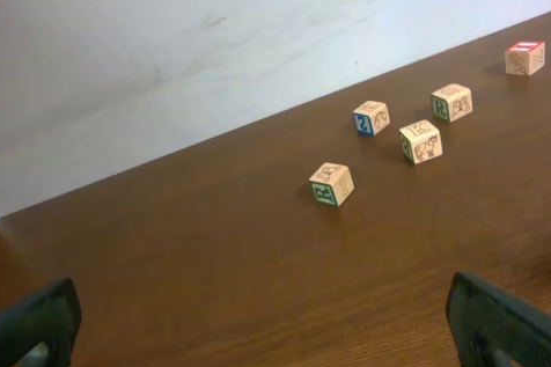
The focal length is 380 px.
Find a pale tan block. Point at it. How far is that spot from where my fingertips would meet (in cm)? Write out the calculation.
Where the fingertips would meet: at (262, 294), depth ≈ 9.5 cm
Pale tan block: at (330, 182), depth ≈ 36.6 cm
Forward = object depth - fingertip depth = 36.6 - 9.5 = 27.1 cm
Right of the fingertips ≈ 6.3 cm
Down from the fingertips ≈ -1.4 cm
Straight-line distance = √(forward² + right² + down²) = √(27.1² + 6.3² + (-1.4)²) = 27.9 cm
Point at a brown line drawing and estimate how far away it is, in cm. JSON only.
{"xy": [425, 148], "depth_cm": 38.1}
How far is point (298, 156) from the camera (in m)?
0.49
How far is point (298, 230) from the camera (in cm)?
37.2
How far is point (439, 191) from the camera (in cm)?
34.7
